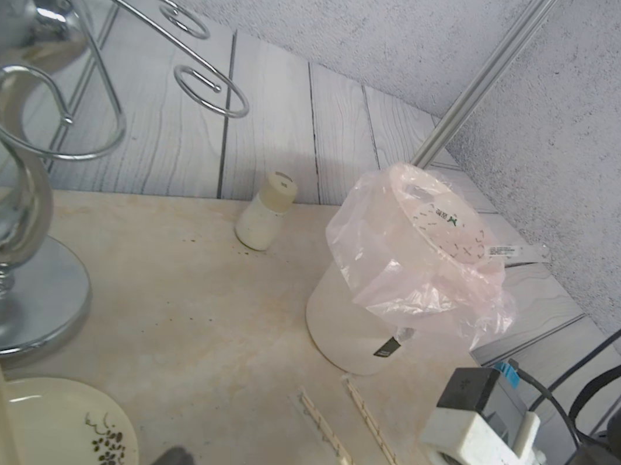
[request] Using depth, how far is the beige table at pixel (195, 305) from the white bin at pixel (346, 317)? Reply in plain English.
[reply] The distance is about 18.9 cm.
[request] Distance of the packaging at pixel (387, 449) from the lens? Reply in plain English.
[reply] Its depth is about 50.2 cm.
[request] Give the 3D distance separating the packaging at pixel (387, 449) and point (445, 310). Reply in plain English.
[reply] That's roughly 21.0 cm.
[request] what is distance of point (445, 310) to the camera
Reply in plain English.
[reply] Roughly 41.8 cm.
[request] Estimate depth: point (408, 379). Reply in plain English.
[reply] Maybe 61.3 cm.
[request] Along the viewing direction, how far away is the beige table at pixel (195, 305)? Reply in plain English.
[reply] Maybe 51.5 cm.
